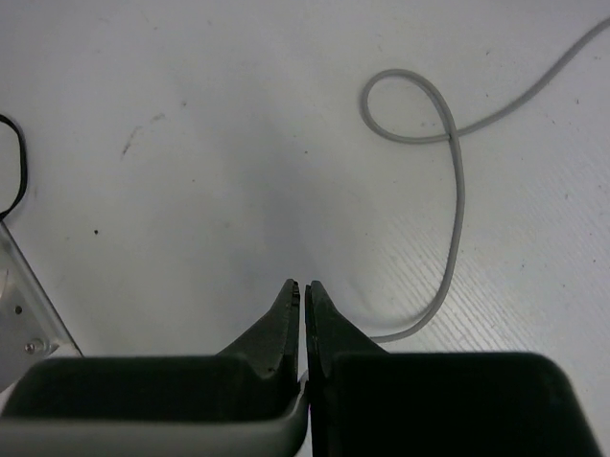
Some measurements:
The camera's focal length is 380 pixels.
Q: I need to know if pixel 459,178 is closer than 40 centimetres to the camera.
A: Yes
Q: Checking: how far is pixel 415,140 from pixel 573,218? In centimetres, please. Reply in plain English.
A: The direct distance between pixel 415,140 and pixel 573,218 works out to 10.3 centimetres.
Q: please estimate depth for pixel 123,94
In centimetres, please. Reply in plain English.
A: The camera sees pixel 123,94 at a depth of 27.6 centimetres.
